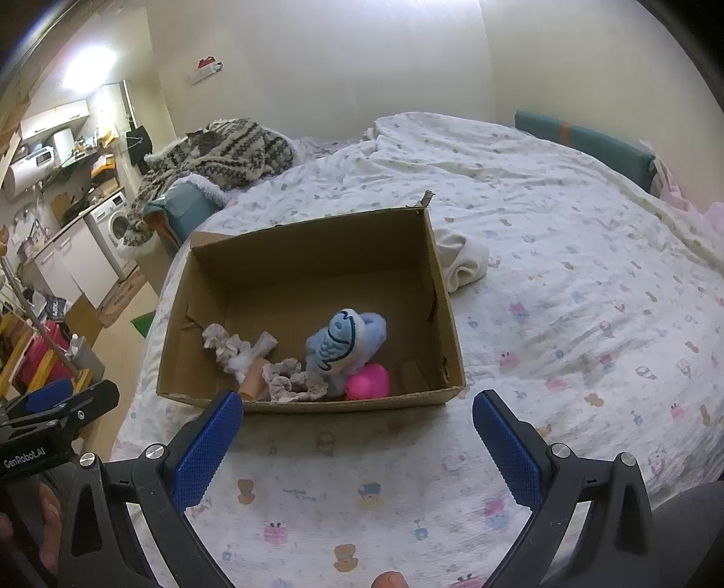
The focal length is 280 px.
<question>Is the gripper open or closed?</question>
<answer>The gripper is open, with its two jaws wide apart.</answer>
<question>Report the depth value at the spot at [253, 353].</question>
<answer>Approx. 30.5 cm</answer>
<question>Are the camera and the cream cloth at [464, 262] less than 50 cm apart?</question>
<answer>Yes</answer>
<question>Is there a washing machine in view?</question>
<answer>Yes, in the background on the left.</answer>
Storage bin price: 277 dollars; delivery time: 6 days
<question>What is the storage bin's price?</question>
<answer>The storage bin's price is 277 dollars.</answer>
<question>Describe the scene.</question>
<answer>An open cardboard box lies on a bed covered with a white patterned sheet, holding a pale blue soft item, a bright pink object and some crumpled cloths. Two gripper jaws with blue pads reach in from the bottom of the view. A kitchen area with white cabinets and a washing machine is visible on the left.</answer>
